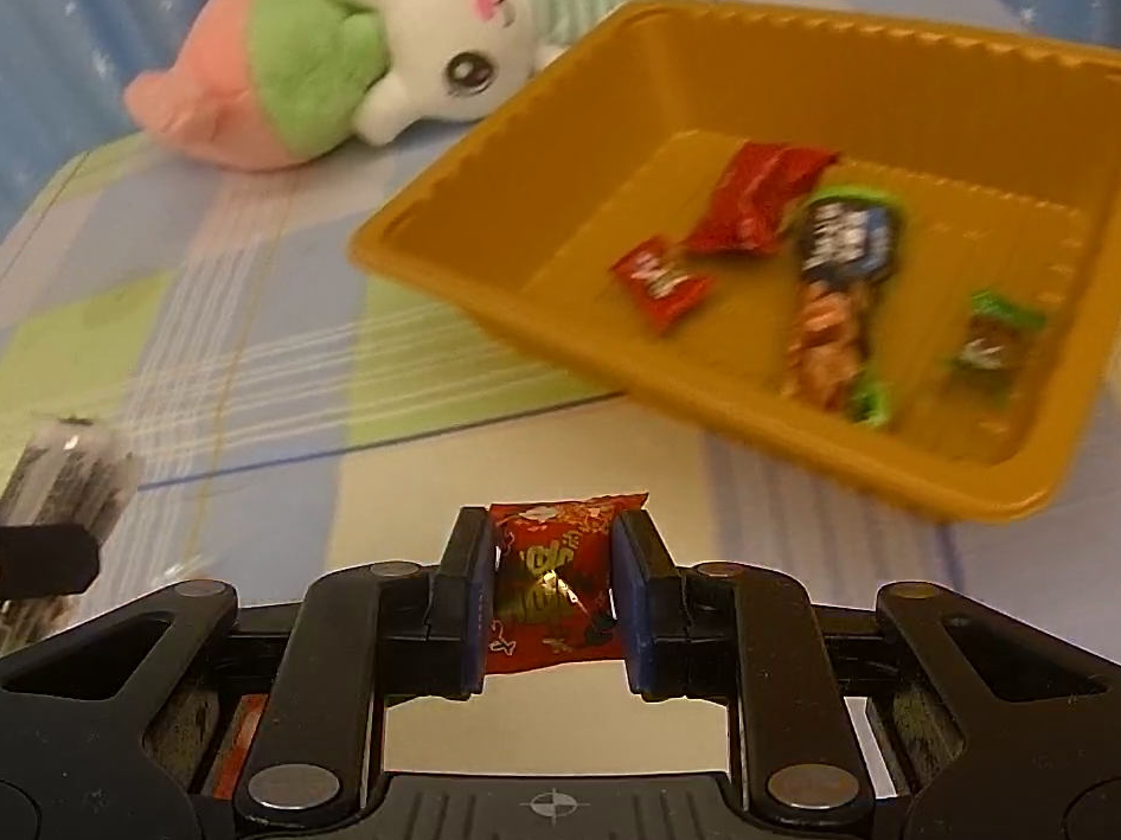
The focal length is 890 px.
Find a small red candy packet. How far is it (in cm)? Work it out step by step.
Position in the image: (557, 549)
Endpoints: (564, 663), (568, 501)
Size in the image = √((568 - 564)² + (663 - 501)²) = 162 px
Physical size ≈ 2.6 cm
Depth = focal length × physical size / size in the image = 890 × 2.6 / 162 = 14.3 cm
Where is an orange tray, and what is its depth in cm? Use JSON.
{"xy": [1018, 153], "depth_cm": 32.9}
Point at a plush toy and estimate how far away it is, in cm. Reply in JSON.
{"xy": [301, 52], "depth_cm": 49.3}
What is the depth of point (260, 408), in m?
0.40
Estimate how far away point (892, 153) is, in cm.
37.4
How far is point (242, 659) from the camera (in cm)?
8.5
